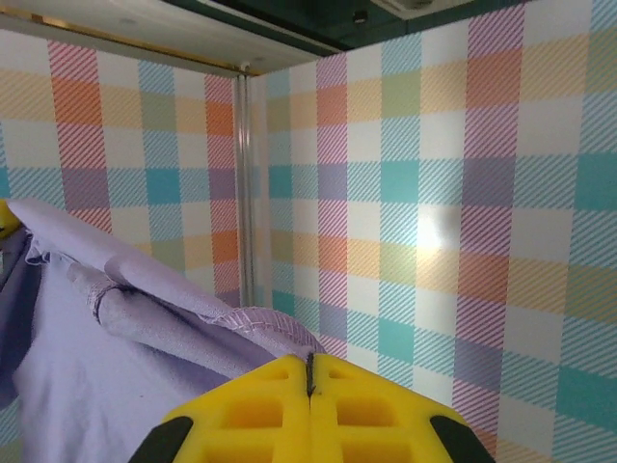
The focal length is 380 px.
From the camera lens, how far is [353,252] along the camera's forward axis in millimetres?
887

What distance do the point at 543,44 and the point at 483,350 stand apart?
1.758 ft

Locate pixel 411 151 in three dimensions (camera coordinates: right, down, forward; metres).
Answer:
(0.216, -0.163, 0.762)

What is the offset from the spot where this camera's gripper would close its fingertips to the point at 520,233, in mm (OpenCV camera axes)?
(371, -33, 555)

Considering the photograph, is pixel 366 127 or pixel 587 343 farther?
pixel 366 127

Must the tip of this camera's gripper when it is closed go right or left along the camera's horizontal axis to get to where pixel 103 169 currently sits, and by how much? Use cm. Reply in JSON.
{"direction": "left", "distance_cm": 43.1}

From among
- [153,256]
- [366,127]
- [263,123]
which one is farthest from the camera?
[263,123]

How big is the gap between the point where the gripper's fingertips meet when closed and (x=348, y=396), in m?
0.023

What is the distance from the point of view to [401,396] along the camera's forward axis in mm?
69

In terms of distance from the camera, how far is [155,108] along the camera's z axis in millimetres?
880

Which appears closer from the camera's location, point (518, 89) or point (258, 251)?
point (518, 89)

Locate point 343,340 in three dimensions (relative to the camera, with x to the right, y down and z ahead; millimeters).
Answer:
(98, 265, 938)

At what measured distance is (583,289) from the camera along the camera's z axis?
0.598 meters

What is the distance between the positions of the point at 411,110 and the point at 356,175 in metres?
0.181

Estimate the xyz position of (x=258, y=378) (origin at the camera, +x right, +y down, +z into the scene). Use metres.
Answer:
(-0.009, 0.030, 0.078)

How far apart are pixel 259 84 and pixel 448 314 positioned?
750mm

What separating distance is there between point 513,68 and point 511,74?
0.41 inches

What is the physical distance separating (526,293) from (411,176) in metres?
0.301

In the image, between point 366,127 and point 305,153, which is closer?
point 366,127

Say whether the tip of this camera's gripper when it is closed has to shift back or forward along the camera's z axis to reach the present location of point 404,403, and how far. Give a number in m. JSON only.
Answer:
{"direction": "back", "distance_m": 0.026}

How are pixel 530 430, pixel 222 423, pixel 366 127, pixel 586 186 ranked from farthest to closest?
pixel 366 127
pixel 530 430
pixel 586 186
pixel 222 423

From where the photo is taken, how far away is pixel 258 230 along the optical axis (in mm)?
1095

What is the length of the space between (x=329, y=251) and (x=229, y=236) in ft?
1.019

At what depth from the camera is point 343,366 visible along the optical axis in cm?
8.3

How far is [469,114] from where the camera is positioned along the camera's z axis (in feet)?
2.231

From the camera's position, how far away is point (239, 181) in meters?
1.079

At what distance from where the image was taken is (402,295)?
81.5 cm
